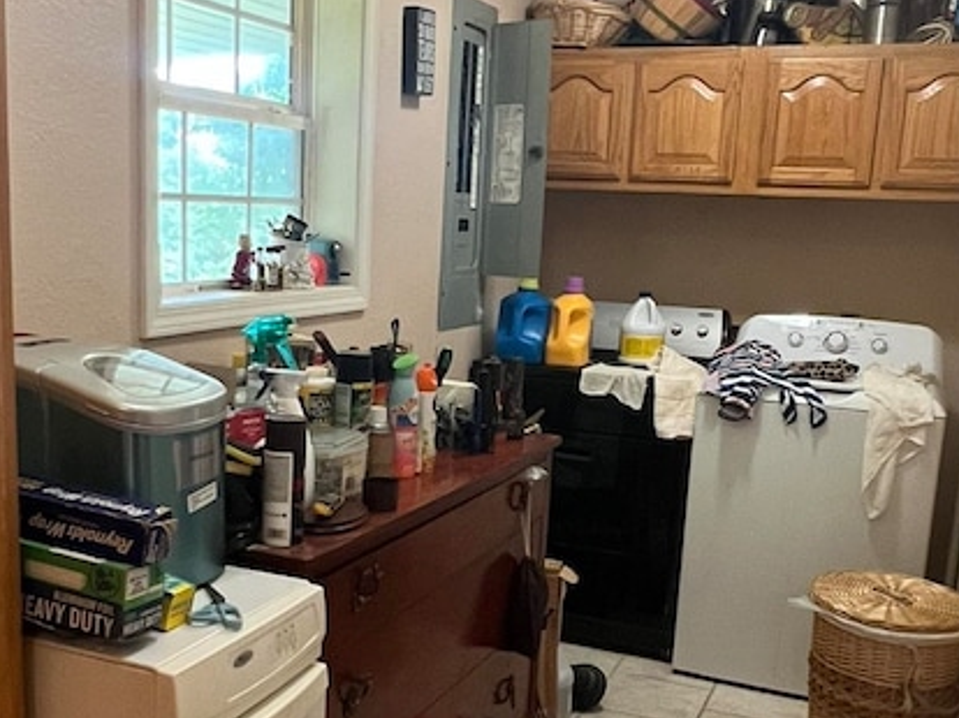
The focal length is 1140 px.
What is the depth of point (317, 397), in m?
2.212
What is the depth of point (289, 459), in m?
1.891
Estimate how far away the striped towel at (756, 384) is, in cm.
348.6
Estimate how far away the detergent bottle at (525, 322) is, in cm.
381.2
